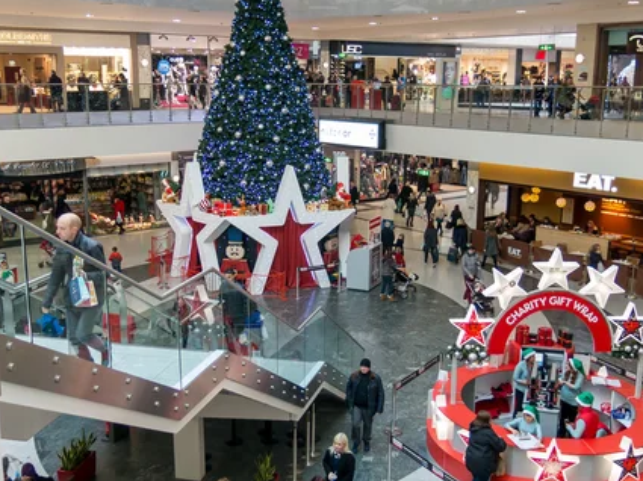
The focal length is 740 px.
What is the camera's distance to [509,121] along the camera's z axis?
64.7 feet

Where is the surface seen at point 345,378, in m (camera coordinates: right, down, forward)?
(0.38, 2.20, 11.76)

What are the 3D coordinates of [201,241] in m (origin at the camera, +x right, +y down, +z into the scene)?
(-2.92, 0.02, 18.01)

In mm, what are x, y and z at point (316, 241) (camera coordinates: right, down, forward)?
(-115, 20, 18331)

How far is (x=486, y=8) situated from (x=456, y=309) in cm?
861

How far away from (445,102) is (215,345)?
14.8 meters

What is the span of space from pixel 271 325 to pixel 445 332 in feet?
20.8

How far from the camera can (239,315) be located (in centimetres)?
877

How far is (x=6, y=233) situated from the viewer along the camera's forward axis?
4.72 meters

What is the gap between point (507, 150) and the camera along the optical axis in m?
19.6

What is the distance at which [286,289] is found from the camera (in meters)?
18.2

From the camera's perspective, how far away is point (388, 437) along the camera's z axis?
10.2 m

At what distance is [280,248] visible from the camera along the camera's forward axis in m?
18.1

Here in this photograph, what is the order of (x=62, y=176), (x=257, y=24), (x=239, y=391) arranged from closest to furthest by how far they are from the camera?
1. (x=239, y=391)
2. (x=257, y=24)
3. (x=62, y=176)

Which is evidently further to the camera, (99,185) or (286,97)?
(99,185)

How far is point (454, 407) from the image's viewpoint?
10.2 meters

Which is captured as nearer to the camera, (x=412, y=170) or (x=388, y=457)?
(x=388, y=457)

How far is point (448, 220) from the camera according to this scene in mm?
25841

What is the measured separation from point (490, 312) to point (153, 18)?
1515cm

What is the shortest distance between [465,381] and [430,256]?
1064 cm

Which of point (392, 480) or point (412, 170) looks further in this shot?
point (412, 170)

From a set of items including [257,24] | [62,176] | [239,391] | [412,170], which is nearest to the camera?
[239,391]

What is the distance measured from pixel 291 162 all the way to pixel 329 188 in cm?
134
